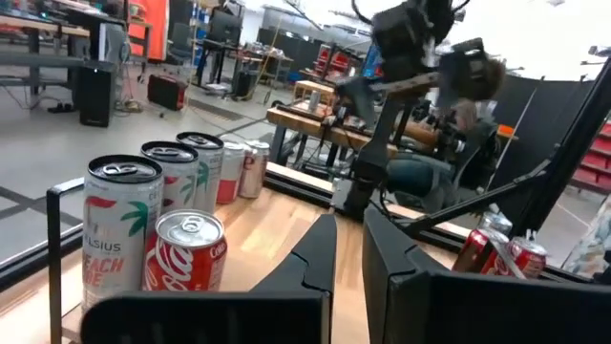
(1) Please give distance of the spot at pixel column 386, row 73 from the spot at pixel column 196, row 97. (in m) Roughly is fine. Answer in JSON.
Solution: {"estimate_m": 5.5}
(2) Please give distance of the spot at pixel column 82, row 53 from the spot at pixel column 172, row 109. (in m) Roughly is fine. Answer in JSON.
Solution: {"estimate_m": 1.2}
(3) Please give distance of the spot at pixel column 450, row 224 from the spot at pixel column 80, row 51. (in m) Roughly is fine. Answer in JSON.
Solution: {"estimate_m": 4.1}
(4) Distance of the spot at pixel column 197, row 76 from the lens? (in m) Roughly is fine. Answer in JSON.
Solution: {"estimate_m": 5.4}
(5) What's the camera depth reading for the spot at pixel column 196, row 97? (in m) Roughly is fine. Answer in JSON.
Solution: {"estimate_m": 5.4}
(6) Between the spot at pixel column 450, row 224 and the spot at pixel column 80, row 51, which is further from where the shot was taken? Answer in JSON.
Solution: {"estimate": "spot at pixel column 80, row 51"}
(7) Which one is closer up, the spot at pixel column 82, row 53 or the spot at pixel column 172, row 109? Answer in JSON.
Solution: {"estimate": "spot at pixel column 82, row 53"}
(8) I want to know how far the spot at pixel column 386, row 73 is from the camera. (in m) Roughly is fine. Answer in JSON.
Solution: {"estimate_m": 0.4}
